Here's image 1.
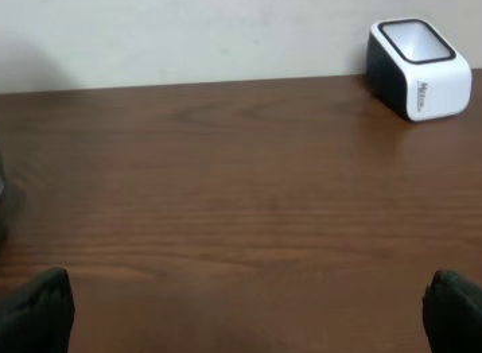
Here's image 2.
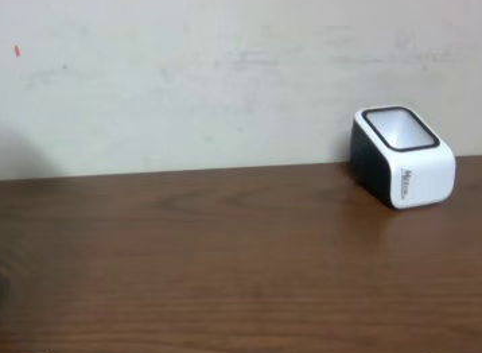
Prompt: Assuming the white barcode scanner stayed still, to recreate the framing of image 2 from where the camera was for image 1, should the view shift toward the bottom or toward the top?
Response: toward the top

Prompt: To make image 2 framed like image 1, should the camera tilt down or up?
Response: down

